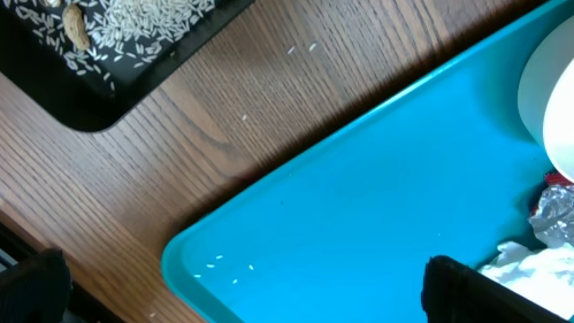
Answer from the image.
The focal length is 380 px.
* **fingertips nearer the teal tray at x=413, y=187 or the black tray at x=78, y=98:** The black tray.
